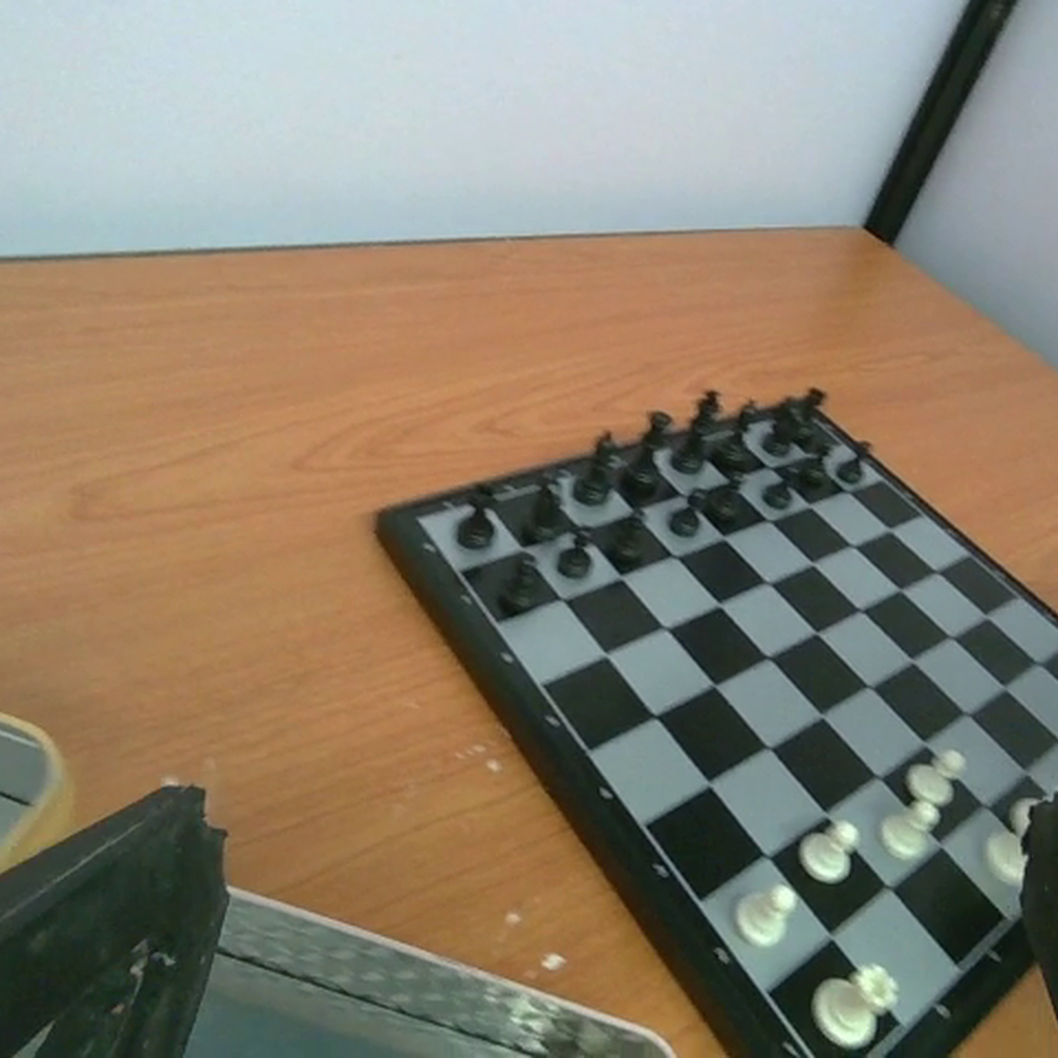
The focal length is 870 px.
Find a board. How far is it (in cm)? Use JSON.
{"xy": [735, 693], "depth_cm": 34.5}
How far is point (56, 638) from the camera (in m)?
0.306
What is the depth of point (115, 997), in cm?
8.1
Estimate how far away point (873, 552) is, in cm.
43.3
